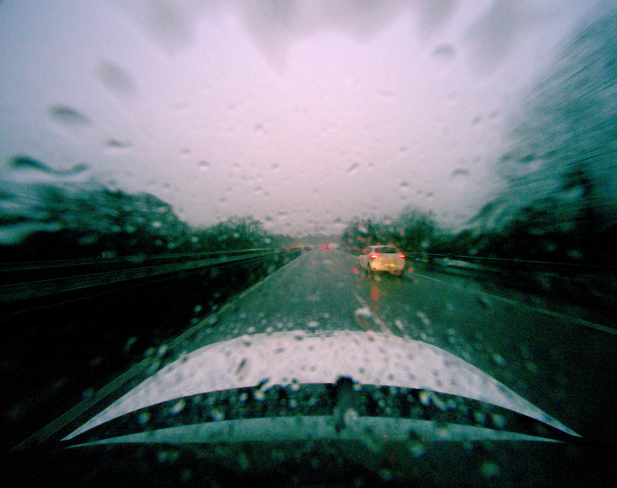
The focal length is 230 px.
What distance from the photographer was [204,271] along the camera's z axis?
291 inches

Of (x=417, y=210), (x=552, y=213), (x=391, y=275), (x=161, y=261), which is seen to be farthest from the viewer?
(x=417, y=210)

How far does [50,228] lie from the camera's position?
58.7 feet

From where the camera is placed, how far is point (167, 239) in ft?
106

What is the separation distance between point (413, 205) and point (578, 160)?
84.7 ft

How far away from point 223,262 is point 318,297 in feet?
17.5

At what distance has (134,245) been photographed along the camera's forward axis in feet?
84.6

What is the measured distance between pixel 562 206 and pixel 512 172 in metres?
4.16

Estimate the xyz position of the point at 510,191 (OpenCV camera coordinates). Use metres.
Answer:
(14.01, -3.56, 16.40)

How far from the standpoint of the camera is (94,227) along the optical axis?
69.0 feet

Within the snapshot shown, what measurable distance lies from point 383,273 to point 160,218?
99.2ft

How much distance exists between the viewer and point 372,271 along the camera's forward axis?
10.2 m

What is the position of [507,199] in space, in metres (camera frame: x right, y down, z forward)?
(12.87, -2.81, 15.27)

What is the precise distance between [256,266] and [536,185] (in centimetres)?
1803

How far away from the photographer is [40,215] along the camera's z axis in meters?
17.7

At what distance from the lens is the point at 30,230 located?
57.8ft

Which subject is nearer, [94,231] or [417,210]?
[94,231]

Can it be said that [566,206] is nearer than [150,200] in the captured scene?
Yes

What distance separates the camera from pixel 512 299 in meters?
6.18

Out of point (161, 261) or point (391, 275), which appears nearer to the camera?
point (161, 261)

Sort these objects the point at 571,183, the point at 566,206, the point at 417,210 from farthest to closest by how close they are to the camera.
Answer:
the point at 417,210 > the point at 566,206 > the point at 571,183

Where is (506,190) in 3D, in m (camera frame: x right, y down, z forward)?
(12.16, -3.25, 14.52)

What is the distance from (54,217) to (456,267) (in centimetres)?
3187
